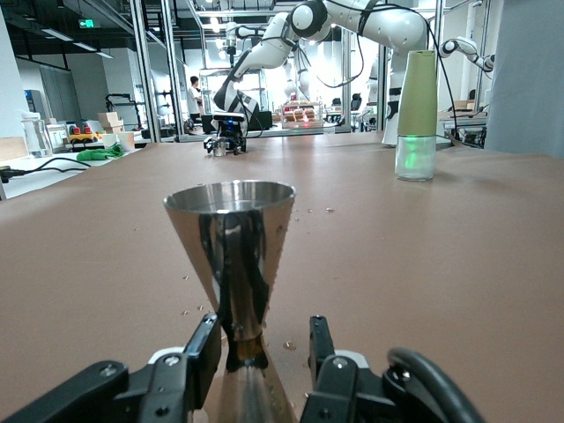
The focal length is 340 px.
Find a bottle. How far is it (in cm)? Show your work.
Location: (416, 147)
Edge pixels: (398, 114), (436, 116)
Span in the image = √((436 - 398)² + (116 - 114)²) = 38 px
True span ≈ 6.7 cm
Distance from the camera = focal length × true span / span in the image = 340 × 6.7 / 38 = 59.9 cm
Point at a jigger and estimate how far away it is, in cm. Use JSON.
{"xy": [230, 224], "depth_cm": 10.9}
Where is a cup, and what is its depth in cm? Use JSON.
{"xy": [126, 138], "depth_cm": 157.2}
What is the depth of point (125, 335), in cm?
23.6
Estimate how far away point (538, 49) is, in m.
1.515
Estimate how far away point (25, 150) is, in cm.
165.2
